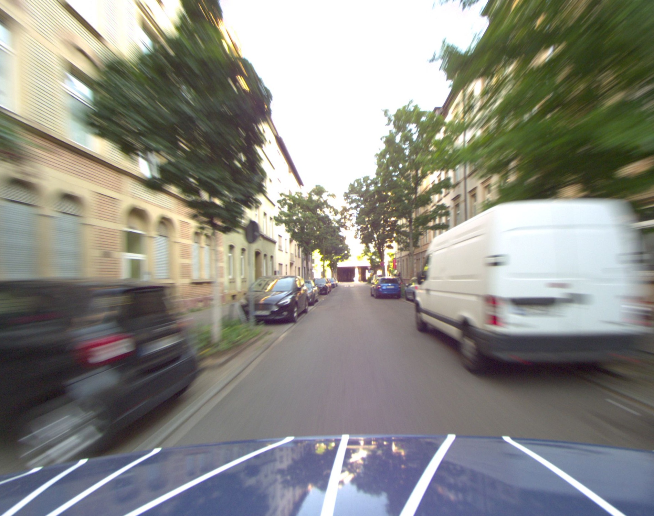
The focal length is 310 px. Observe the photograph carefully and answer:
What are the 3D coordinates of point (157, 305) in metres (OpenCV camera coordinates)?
(-1.83, 0.52, 3.52)

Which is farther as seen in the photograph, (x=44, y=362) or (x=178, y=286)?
(x=178, y=286)

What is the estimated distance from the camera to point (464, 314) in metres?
4.61

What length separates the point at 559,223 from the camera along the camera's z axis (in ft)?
12.4

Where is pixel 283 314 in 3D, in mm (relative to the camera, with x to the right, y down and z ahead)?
(-1312, 1781, 9846)

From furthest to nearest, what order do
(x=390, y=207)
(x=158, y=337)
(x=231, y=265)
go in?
(x=390, y=207) → (x=231, y=265) → (x=158, y=337)

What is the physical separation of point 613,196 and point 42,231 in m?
11.0

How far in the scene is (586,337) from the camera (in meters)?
3.57

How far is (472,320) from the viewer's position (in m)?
4.29

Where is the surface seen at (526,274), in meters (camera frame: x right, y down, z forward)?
(2.49, 0.20, 3.73)

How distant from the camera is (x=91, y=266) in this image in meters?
8.53

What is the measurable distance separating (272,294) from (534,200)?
8042 millimetres

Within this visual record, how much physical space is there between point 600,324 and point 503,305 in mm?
1182

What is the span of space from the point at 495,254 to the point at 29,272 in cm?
906

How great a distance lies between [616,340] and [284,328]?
8.38 metres

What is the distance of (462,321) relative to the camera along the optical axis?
4649mm

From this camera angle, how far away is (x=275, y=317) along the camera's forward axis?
9.79 m

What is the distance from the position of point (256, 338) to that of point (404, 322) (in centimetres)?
544

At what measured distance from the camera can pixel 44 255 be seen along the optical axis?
7.27 m

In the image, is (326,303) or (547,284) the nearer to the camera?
(547,284)

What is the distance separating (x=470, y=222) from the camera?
20979 millimetres

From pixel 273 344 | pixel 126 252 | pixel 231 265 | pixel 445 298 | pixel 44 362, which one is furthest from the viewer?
pixel 231 265

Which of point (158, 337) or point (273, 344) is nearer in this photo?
point (158, 337)
